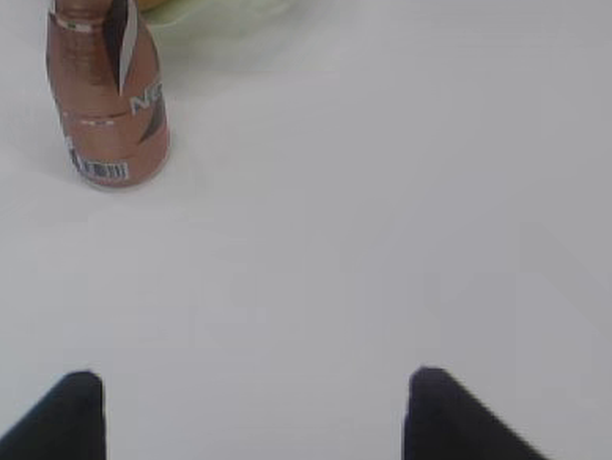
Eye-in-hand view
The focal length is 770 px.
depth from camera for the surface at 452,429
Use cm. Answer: 9.9 cm.
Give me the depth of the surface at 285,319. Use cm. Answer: 37.8 cm.
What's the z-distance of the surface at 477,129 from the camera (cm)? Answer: 47.0 cm.
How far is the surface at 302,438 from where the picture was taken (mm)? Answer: 341 mm.
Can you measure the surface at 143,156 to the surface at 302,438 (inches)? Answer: 6.7 in.
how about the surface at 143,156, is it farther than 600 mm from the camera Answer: No.
